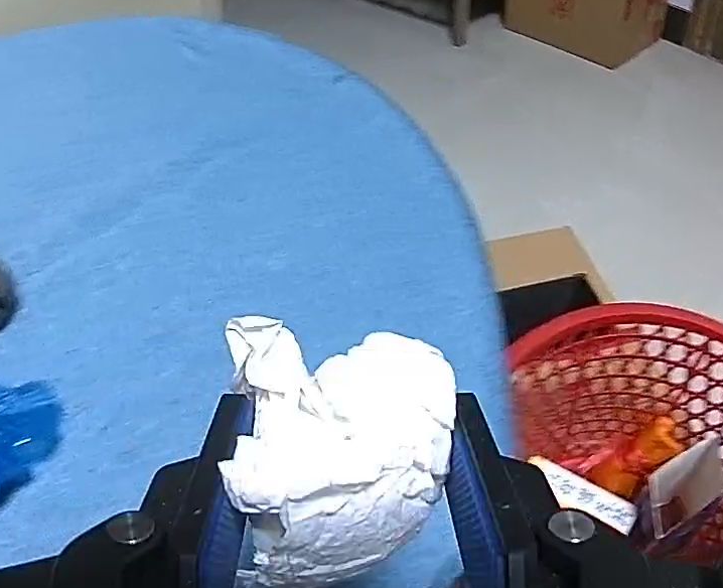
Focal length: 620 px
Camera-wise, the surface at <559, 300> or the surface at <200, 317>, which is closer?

the surface at <200, 317>

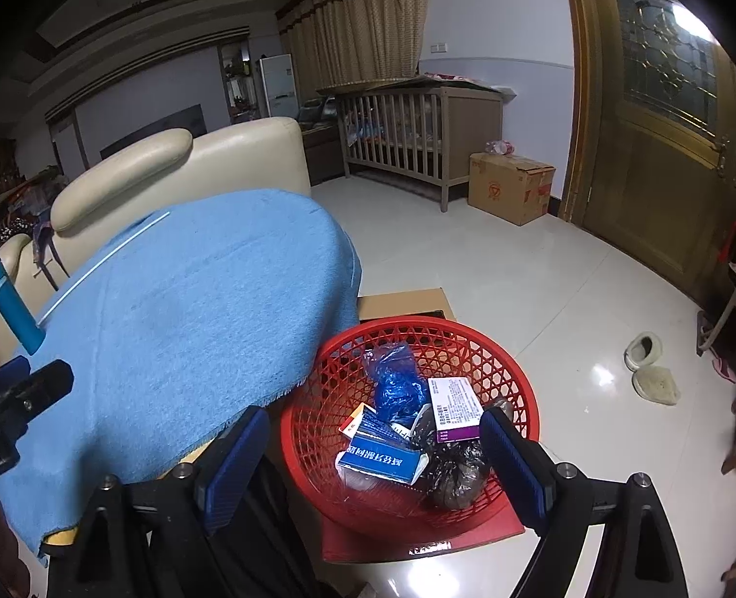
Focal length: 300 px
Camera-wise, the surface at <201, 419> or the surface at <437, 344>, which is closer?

the surface at <201, 419>

